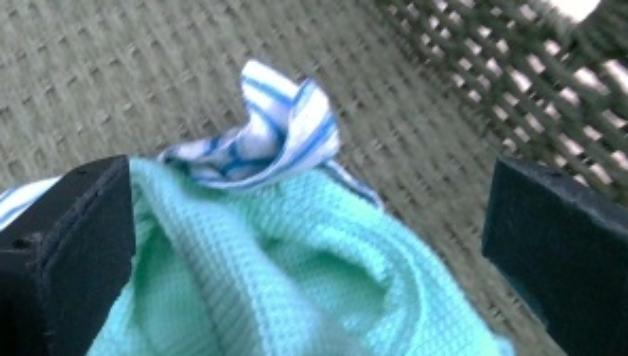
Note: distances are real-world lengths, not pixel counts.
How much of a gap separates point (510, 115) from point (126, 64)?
6.52 inches

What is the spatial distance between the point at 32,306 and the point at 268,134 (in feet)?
0.258

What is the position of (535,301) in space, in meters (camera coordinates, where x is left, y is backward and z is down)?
(-0.040, -0.089, 0.022)

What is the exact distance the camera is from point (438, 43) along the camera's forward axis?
0.649 feet

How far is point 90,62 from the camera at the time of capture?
20.1 cm

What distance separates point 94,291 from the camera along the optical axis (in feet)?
0.257

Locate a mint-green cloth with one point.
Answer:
(287, 301)

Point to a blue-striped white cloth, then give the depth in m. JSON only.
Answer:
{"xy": [276, 138], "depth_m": 0.130}

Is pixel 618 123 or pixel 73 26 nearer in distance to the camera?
pixel 618 123

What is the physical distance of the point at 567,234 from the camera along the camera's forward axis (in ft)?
0.265

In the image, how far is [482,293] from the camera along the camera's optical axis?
0.181 metres

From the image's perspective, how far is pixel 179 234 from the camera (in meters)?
0.130

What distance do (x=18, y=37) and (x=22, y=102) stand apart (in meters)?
0.038

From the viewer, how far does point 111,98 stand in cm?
19.5

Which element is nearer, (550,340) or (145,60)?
(550,340)

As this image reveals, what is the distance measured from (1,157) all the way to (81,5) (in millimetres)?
85

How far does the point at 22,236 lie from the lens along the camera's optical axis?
2.50 inches

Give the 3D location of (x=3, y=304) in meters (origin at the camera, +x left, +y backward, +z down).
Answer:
(0.044, -0.061, 0.018)

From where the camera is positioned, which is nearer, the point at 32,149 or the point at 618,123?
the point at 618,123
